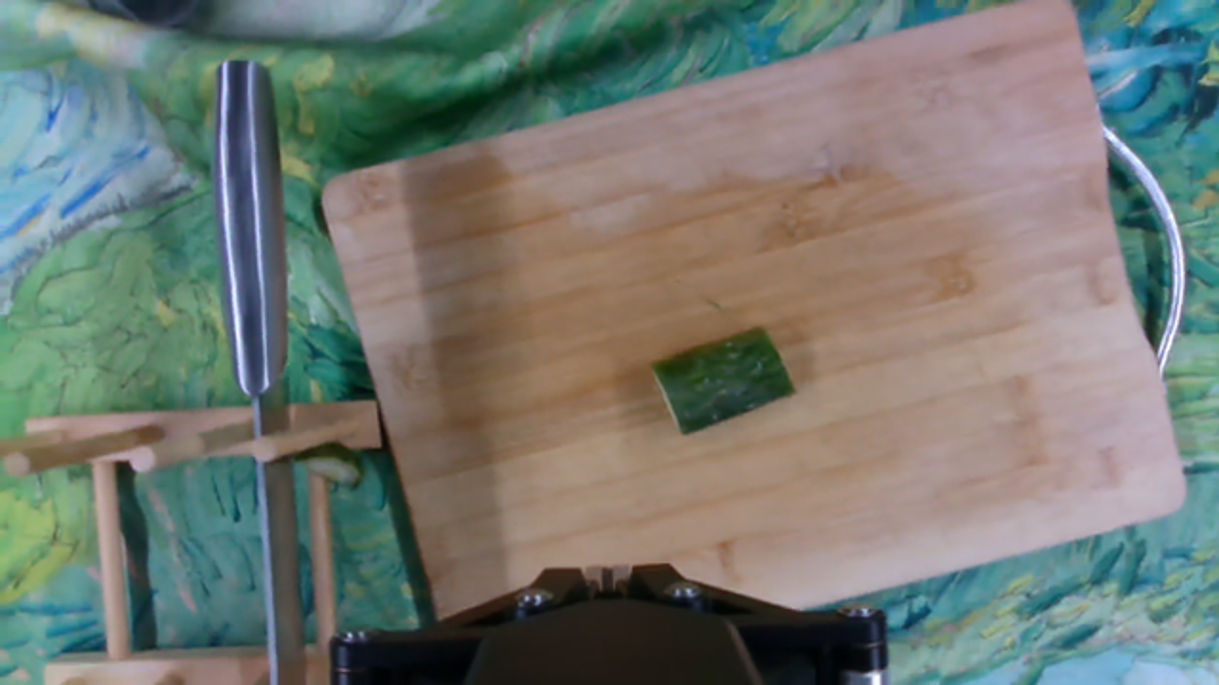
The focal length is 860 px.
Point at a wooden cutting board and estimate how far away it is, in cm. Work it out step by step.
Pixel: (915, 210)
Opposite edges: (391, 438), (1118, 252)
Size in the image = sqrt((1118 - 391)**2 + (438 - 252)**2) = 750 px
Actual size ~ 33.0 cm
Distance = focal length * actual size / size in the image = 860 * 33.0 / 750 = 37.8 cm
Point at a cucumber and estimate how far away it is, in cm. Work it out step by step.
Pixel: (724, 381)
Opposite edges: (668, 399), (780, 357)
Size in the image = sqrt((780 - 668)**2 + (399 - 357)**2) = 120 px
Actual size ~ 5.1 cm
Distance = focal length * actual size / size in the image = 860 * 5.1 / 120 = 36.5 cm
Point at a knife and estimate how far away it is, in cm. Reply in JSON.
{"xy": [250, 227], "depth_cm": 29.8}
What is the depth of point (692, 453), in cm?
38.1
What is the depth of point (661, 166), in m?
0.375
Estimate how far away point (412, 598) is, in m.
0.398
